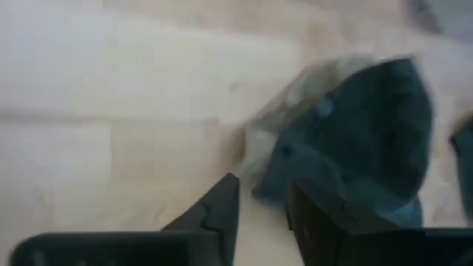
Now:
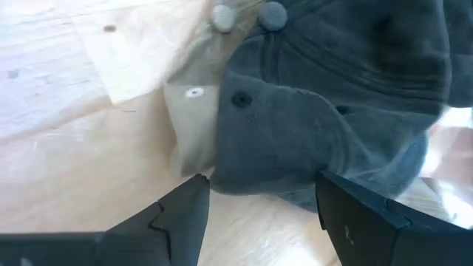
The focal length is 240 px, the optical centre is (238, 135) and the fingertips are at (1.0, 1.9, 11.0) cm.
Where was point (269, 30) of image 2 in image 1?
[318, 116]
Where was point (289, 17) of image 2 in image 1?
[333, 112]
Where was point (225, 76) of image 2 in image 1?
[283, 133]
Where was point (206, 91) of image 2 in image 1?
[269, 137]
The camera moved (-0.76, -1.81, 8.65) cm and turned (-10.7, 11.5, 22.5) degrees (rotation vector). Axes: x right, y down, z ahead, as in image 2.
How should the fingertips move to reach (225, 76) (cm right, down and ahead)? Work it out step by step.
Same point in image 1: (283, 133)
Lens distortion: small
Corrected for the turn = (283, 133) rotated by (10.7, -11.5, -22.5) degrees = (223, 81)
Shift in y = 81 − 76 = 5 px, too small to triangulate
Depth ≈ 13.0 cm
Right of the camera = (x − centre x) × depth ÷ focal length = (225 − 238) × 13.0 ÷ 240 = -0.7 cm
Down from the camera = (y − centre y) × depth ÷ focal length = (76 − 135) × 13.0 ÷ 240 = -3.2 cm
Offset = (right, down, depth) − fingertips = (-0.7, -3.2, 13.0) − (1.0, 1.9, 11.0) = (-1.7, -5.1, 2.0) cm
Is that point where the fingertips would close? no
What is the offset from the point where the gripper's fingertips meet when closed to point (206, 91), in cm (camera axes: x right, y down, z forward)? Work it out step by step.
Same point in image 1: (269, 137)
Lens distortion: small
Corrected for the turn = (269, 137) rotated by (10.7, -11.5, -22.5) degrees = (211, 90)
Shift in x = 211 − 206 = 5 px, too small to triangulate
Depth ≈ 13.1 cm
Right of the camera = (x − centre x) × depth ÷ focal length = (206 − 238) × 13.1 ÷ 240 = -1.7 cm
Down from the camera = (y − centre y) × depth ÷ focal length = (91 − 135) × 13.1 ÷ 240 = -2.4 cm
Offset = (right, down, depth) − fingertips = (-1.7, -2.4, 13.1) − (1.0, 1.9, 11.0) = (-2.7, -4.3, 2.1) cm
Is that point where the fingertips would close? no
